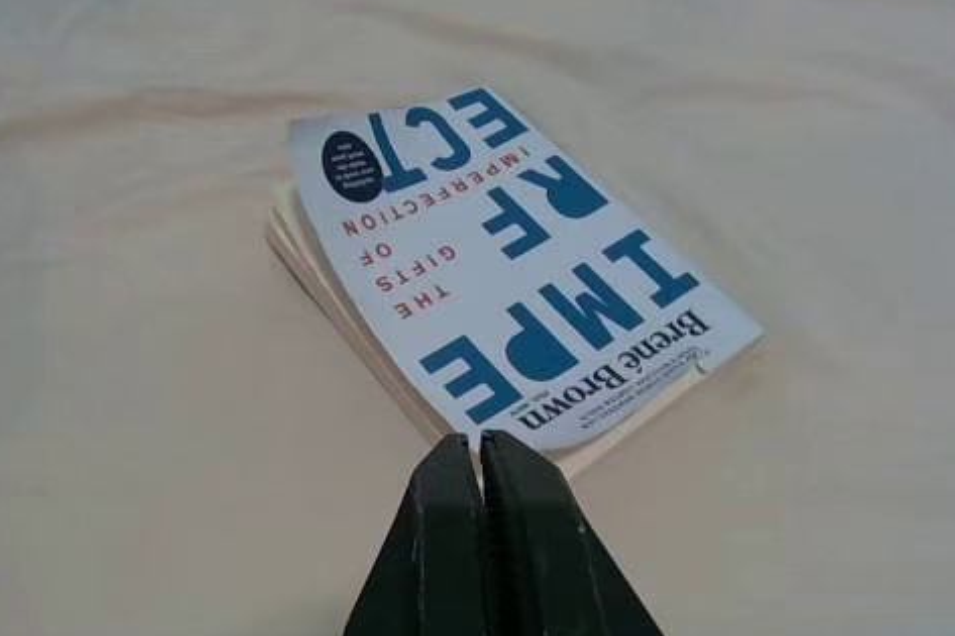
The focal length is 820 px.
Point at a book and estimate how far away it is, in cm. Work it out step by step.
Location: (509, 267)
Edge pixels: (310, 119), (642, 419)
Span in pixels = sqrt((642 - 310)^2 + (419 - 119)^2) = 447 px
Actual span: about 19.6 cm
Depth = focal length * actual span / span in pixels = 820 * 19.6 / 447 = 36.0 cm
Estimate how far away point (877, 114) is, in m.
0.41
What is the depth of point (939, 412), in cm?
32.9
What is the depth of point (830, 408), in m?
0.34
